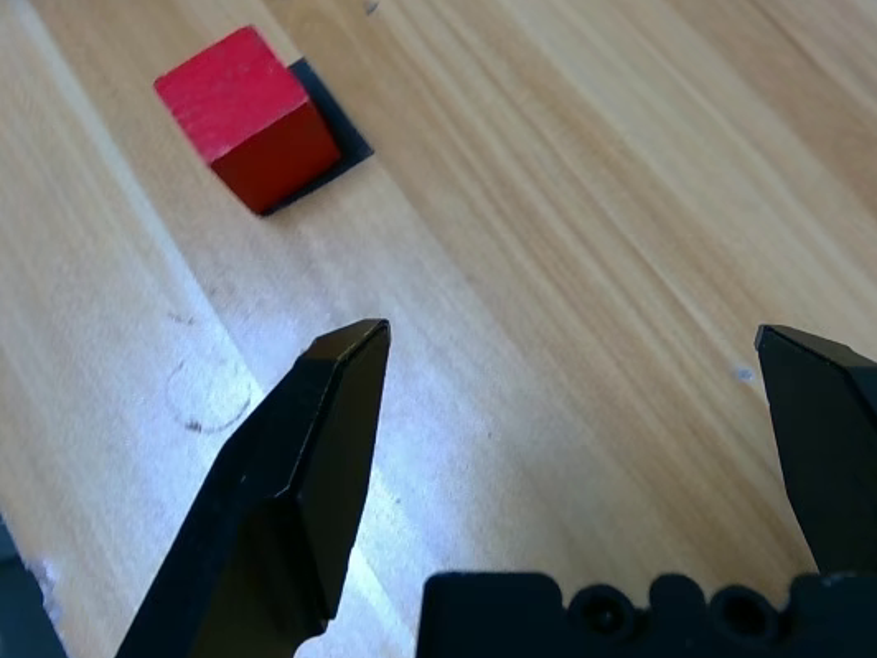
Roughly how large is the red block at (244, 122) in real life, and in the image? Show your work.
True size ≈ 3.8 cm
Endpoints: (199, 154), (298, 86)
Apparent size = √((298 − 199)² + (154 − 86)²) = 120 px
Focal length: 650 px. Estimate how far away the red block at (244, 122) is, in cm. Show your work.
Distance from the camera = focal length × true size ÷ apparent size = 650 × 3.8 ÷ 120 = 20.6 cm
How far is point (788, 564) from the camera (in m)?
0.204
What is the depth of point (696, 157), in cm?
24.6
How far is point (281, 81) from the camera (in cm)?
21.2
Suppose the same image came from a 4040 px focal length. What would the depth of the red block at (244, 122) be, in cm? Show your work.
Distance from the camera = focal length × true size ÷ apparent size = 4040 × 3.8 ÷ 120 = 127.9 cm
